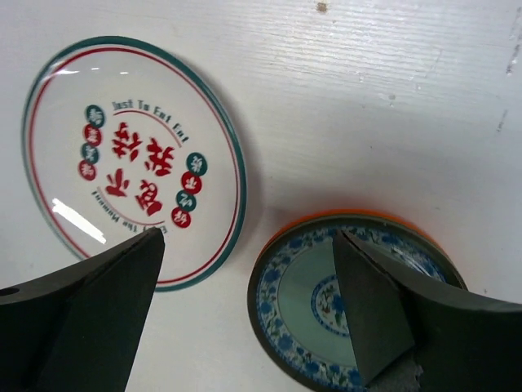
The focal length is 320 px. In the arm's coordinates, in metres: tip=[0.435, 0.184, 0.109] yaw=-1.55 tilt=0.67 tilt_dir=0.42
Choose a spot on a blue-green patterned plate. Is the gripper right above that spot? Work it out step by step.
Blue-green patterned plate: at (296, 308)
Spot straight below the gripper: (289, 190)
Gap right in the picture ≈ 0.012 m
Gap up in the picture ≈ -0.090 m
Picture right, in the arm's axes = (cos(yaw), sin(yaw)) = (cos(-1.55), sin(-1.55)) = (0.021, -1.000)
Picture up, in the arm's axes = (-sin(yaw), cos(yaw)) = (1.000, 0.021)
Move = gap right × picture right + gap up × picture up = 0.012 × (0.021, -1.000) + (-0.090) × (1.000, 0.021) = (-0.090, -0.014) m
Target = tip + move = (0.435, 0.184) + (-0.090, -0.014) = (0.345, 0.170) m
Length of the move = √((-0.090)² + (-0.014)²) = 0.091 m
Lined up (within 0.02 m)? 0.091 ≥ 0.02, so no
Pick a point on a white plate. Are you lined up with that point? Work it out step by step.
White plate: at (131, 144)
Spot straight below the gripper: (289, 190)
Gap right in the picture ≈ -0.130 m
Gap up in the picture ≈ 0.028 m
Picture right, in the arm's axes = (cos(yaw), sin(yaw)) = (cos(-1.55), sin(-1.55)) = (0.021, -1.000)
Picture up, in the arm's axes = (-sin(yaw), cos(yaw)) = (1.000, 0.021)
Move = gap right × picture right + gap up × picture up = -0.130 × (0.021, -1.000) + 0.028 × (1.000, 0.021) = (0.025, 0.131) m
Target = tip + move = (0.435, 0.184) + (0.025, 0.131) = (0.460, 0.315) m
Length of the move = √(0.025² + 0.131²) = 0.133 m
Lined up (within 0.02 m)? 0.133 ≥ 0.02, so no
